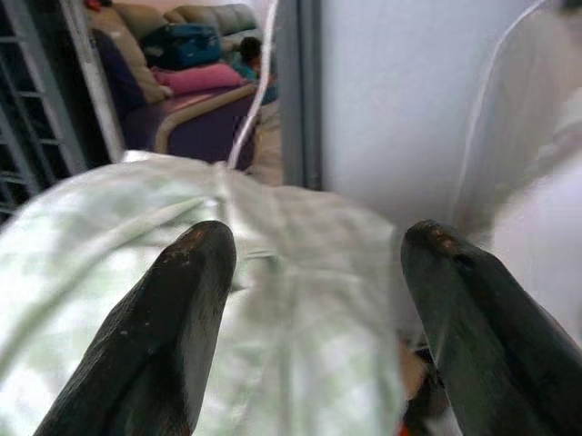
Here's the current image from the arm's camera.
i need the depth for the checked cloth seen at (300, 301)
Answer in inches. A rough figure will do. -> 9in
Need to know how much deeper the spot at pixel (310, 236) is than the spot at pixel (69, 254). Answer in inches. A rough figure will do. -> 3in
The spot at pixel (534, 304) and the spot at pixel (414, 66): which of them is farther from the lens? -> the spot at pixel (414, 66)
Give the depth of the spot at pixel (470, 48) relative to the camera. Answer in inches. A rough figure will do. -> 25in
